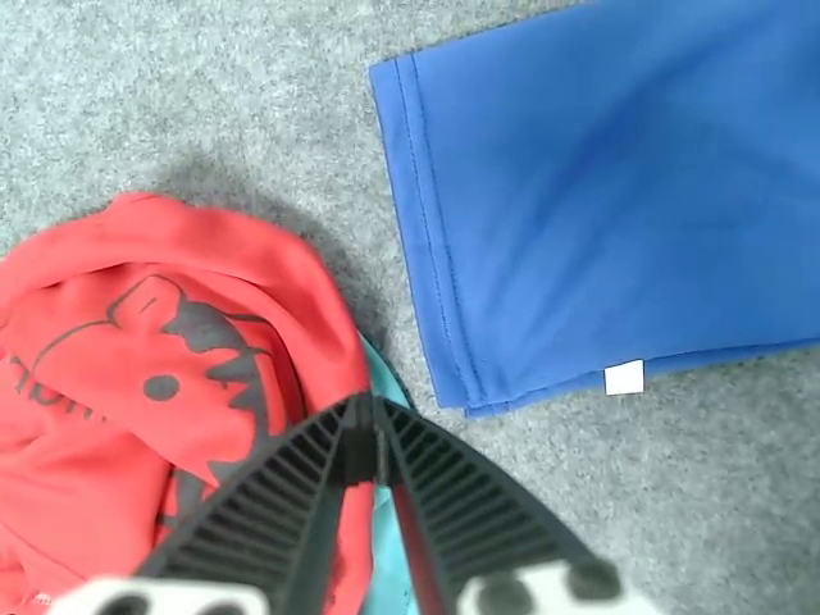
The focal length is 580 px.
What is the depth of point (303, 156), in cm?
24.9
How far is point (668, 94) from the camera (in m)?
0.221
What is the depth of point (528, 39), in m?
0.230
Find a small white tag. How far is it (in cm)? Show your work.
Position in the image: (622, 378)
Opposite edges: (605, 377), (643, 377)
Size in the image = 643 - 605 = 38 px
True size ≈ 1.5 cm
Distance from the camera = focal length · true size / size in the image = 580 · 1.5 / 38 = 22.9 cm
